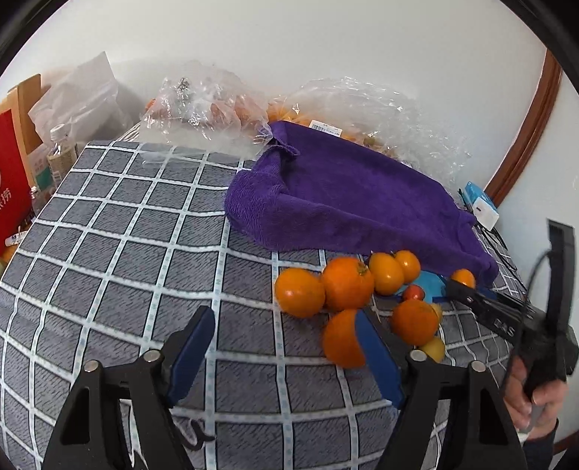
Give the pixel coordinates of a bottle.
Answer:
(59, 151)

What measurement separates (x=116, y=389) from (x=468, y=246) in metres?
0.41

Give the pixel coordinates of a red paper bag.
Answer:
[5,199]

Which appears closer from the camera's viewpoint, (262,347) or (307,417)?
(307,417)

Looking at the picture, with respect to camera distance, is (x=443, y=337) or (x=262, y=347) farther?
(x=443, y=337)

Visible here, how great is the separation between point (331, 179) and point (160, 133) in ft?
0.74

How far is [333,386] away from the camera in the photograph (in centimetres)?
12.0

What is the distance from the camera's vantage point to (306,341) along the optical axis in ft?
0.45

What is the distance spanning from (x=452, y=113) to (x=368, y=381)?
2.023 ft

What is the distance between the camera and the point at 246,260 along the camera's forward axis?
169 millimetres

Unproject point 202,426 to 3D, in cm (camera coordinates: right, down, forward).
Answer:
(-4.5, 9.8, 8.1)

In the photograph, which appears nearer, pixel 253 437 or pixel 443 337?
pixel 253 437

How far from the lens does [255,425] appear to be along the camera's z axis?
9.0 cm

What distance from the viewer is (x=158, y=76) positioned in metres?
0.35

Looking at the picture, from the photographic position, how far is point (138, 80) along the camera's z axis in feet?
1.13

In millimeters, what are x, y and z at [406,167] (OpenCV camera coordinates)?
(206, -122, 357)

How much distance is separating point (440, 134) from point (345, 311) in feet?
1.57

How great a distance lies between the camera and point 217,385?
102 mm

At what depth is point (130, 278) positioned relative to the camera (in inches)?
5.05
